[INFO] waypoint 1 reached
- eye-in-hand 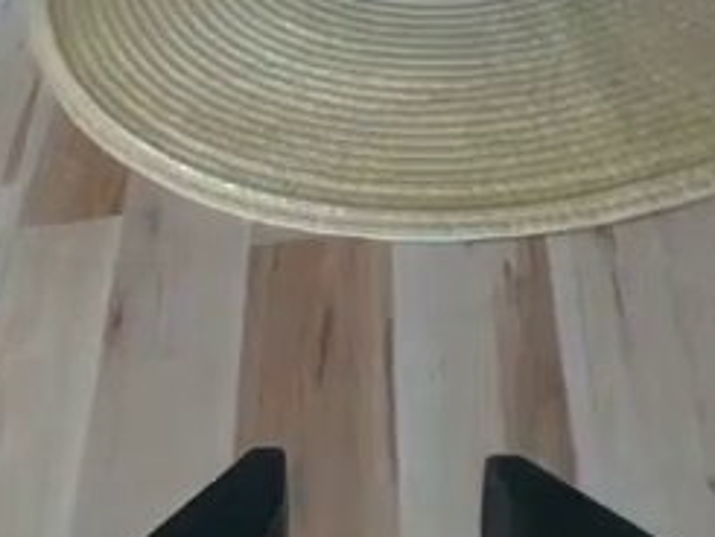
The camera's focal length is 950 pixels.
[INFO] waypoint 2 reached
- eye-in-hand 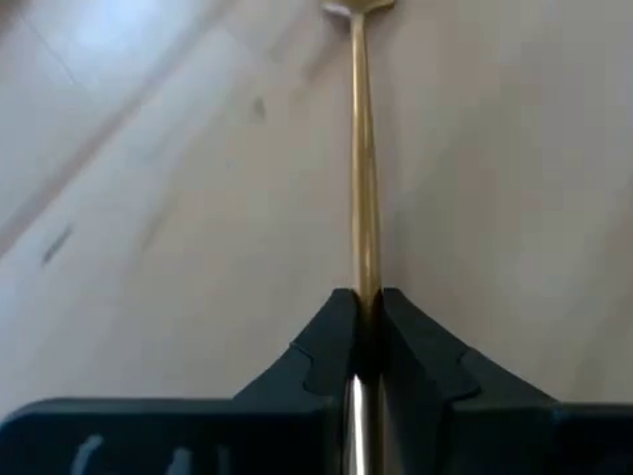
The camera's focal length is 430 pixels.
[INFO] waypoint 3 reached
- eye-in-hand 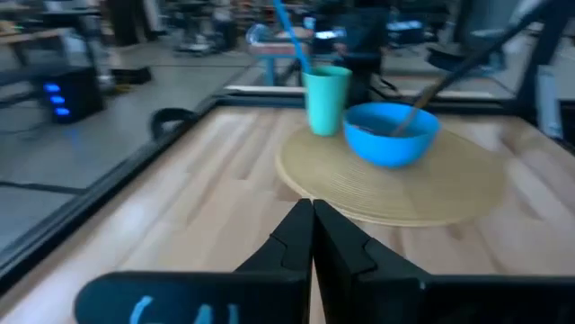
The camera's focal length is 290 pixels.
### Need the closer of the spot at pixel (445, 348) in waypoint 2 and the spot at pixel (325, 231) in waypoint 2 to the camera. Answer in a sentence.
Pretty sure it's the spot at pixel (445, 348) in waypoint 2.

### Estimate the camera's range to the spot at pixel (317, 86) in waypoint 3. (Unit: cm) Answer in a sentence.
Its depth is about 53.7 cm.

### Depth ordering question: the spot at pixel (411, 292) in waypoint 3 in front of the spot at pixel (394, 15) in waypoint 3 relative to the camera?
Yes

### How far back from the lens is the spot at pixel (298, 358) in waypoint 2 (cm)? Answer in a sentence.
I'd estimate 7.0 cm.

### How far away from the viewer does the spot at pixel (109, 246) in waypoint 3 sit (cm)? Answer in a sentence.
It's roughly 35.3 cm from the lens.

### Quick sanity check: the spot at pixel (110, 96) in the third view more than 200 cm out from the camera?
Yes

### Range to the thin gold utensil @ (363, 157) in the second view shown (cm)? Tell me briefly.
Somewhere near 10.5 cm.

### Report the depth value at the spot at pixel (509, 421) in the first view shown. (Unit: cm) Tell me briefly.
Around 24.2 cm.

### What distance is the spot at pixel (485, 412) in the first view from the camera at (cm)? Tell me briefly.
Somewhere near 24.4 cm.

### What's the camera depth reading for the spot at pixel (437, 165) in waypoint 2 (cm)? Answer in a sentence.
I'd estimate 10.4 cm.

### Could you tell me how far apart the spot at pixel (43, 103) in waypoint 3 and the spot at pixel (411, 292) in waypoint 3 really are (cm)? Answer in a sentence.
They're about 432.4 cm apart.

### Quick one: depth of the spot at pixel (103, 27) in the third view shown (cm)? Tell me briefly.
Looks like 450.3 cm.

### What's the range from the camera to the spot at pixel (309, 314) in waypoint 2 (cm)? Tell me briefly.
Close to 9.9 cm.

